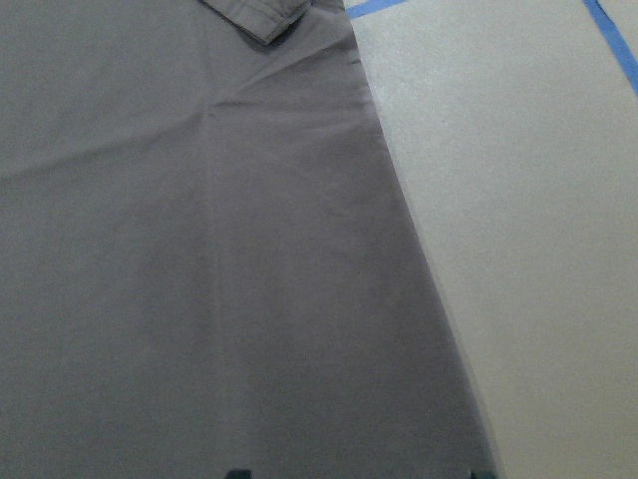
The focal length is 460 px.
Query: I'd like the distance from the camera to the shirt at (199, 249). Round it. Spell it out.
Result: Twenty-eight centimetres.
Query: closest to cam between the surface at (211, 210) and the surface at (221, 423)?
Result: The surface at (221, 423).
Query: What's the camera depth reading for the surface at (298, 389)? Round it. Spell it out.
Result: Twenty-five centimetres.
